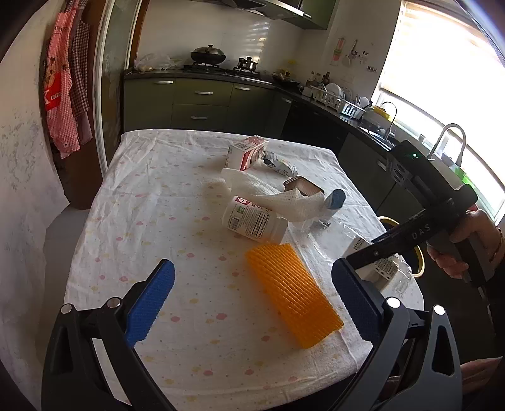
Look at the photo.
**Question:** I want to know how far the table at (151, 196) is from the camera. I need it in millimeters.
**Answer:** around 281 mm

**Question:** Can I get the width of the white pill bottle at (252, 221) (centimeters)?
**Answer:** around 4.4 cm

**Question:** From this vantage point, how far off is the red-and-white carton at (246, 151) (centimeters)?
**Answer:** around 35.8 cm

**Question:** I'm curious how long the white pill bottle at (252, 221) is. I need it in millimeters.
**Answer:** around 82 mm

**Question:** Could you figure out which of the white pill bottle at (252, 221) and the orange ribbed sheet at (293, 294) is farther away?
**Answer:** the white pill bottle

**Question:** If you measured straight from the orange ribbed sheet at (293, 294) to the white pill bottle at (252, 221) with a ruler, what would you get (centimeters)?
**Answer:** around 10.4 cm

